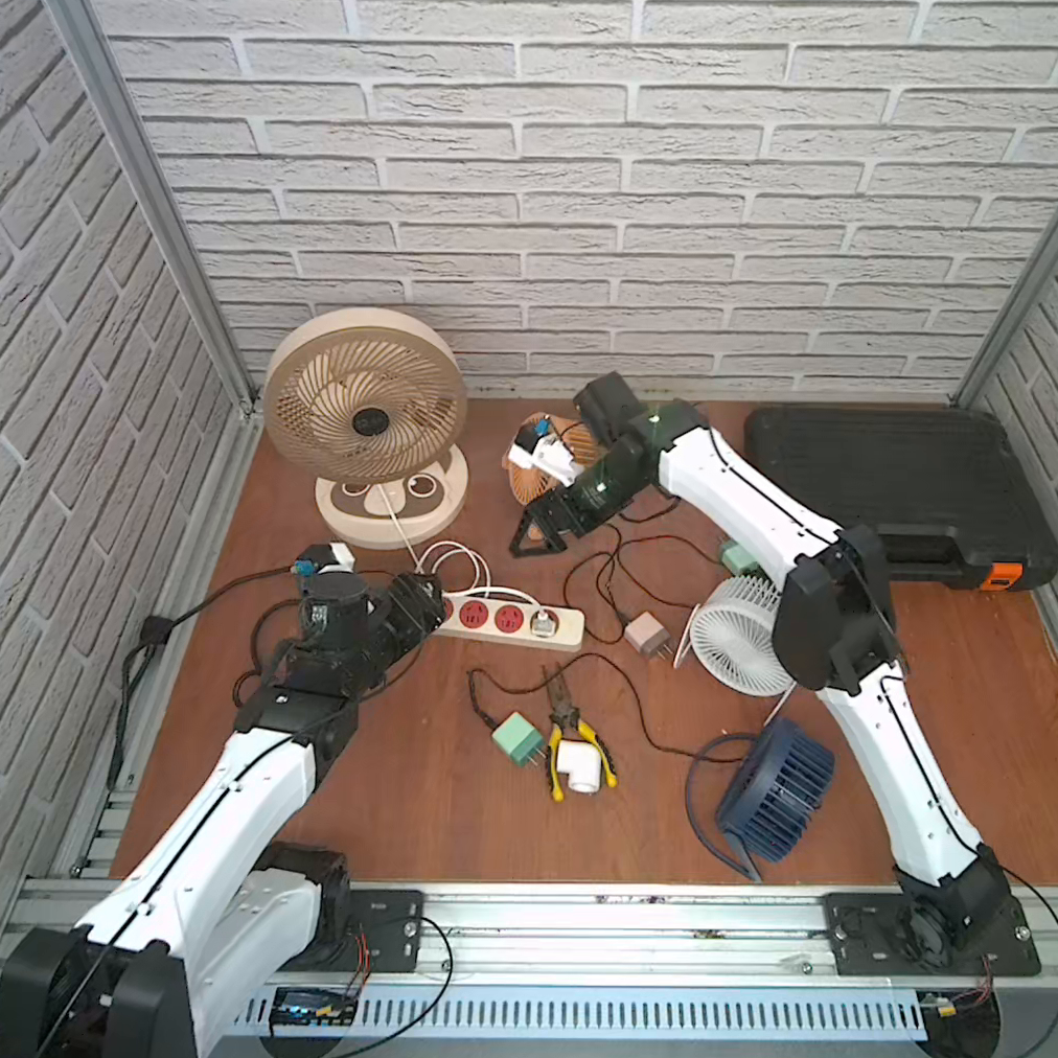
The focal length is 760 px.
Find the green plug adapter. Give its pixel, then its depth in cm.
(515, 736), 85.8 cm
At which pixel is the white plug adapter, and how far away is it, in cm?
(580, 760), 84.2 cm
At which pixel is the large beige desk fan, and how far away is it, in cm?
(370, 404), 87.1 cm
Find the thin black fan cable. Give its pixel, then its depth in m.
(492, 723), 0.878 m
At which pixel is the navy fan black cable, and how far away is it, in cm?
(734, 734), 88.6 cm
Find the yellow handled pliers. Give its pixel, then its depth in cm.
(564, 719), 88.5 cm
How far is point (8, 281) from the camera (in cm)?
73.5
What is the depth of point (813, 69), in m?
0.873
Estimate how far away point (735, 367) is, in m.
1.225
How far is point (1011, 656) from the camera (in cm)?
95.5
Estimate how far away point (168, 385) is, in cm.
104.0
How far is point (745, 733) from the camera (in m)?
0.891
